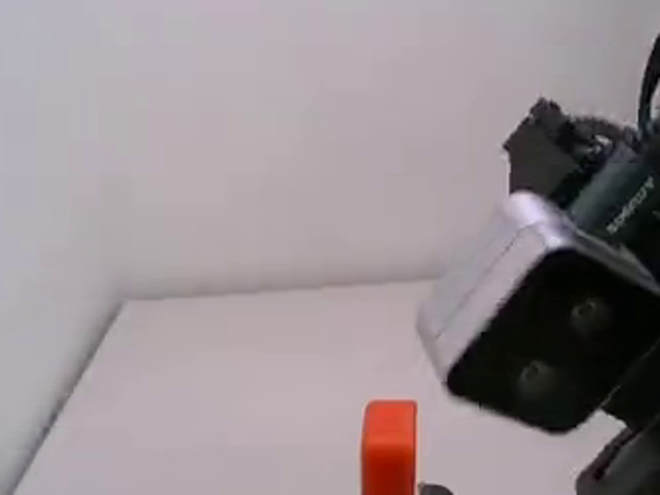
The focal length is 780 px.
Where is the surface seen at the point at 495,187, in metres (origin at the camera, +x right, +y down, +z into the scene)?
(0.217, -0.078, 1.000)

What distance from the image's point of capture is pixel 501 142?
970 millimetres

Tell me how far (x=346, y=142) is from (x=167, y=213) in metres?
0.26

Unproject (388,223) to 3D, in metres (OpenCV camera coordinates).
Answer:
(0.079, -0.032, 1.033)

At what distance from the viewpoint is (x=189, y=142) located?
100.5cm

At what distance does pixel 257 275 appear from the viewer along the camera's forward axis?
1.08 metres

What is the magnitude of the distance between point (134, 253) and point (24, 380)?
0.946ft

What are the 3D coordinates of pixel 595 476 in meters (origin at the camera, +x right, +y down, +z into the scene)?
(0.069, 0.059, 0.195)

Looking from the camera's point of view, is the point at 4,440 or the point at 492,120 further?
the point at 492,120

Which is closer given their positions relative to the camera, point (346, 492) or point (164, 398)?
point (346, 492)

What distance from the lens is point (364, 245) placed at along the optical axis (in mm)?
1050

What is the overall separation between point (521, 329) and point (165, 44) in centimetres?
87.4

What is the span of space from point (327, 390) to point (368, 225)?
0.28 m

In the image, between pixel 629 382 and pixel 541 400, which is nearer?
pixel 541 400

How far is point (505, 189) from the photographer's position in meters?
1.00

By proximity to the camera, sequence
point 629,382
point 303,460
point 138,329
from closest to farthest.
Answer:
point 629,382 → point 303,460 → point 138,329

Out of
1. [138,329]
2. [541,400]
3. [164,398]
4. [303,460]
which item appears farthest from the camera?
[138,329]

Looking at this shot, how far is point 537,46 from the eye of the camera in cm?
91.8

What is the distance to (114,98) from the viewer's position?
0.98 meters

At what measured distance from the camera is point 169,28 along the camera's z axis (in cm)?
94.6

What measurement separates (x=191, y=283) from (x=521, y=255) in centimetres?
97.1

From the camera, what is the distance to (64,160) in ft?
3.17

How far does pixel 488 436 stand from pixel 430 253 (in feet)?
1.15
